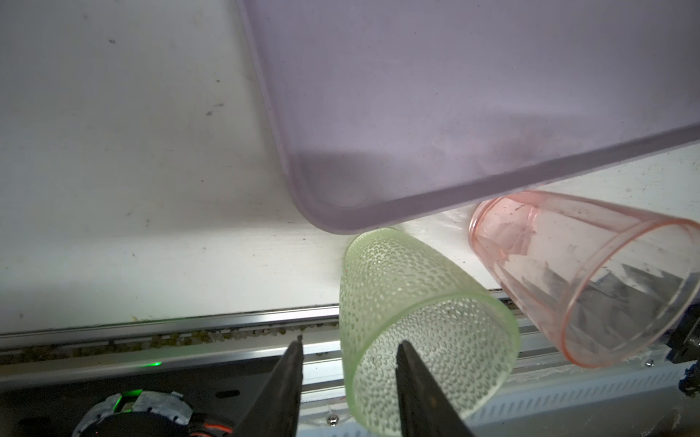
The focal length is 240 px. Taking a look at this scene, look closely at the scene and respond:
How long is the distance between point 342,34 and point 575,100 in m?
0.144

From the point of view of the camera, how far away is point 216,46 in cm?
11.1

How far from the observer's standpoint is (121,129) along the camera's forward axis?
0.116m

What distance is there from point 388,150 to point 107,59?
0.133 metres

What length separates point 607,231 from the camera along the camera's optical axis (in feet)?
0.329

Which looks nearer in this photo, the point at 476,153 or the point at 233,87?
the point at 233,87

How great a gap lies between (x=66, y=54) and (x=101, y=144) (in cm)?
3.5

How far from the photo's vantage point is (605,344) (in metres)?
0.125

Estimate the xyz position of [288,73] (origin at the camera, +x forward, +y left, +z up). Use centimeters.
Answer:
(11.7, 2.8, 6.2)

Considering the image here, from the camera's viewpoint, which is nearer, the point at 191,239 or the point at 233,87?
the point at 233,87

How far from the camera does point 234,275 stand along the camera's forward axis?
0.504 ft

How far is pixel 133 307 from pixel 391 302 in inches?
6.27

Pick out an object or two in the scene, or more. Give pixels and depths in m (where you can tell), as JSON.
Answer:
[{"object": "pink glass", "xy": [587, 279]}, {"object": "green glass", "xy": [416, 302]}, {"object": "tray", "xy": [454, 95], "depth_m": 0.133}]

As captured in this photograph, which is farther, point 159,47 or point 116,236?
point 116,236

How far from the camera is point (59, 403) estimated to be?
0.497 feet

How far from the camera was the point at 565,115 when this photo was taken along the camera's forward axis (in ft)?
0.491

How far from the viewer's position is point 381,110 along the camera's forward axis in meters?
0.129

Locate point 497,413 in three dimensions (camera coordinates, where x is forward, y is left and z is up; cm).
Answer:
(25.9, -15.7, -19.8)
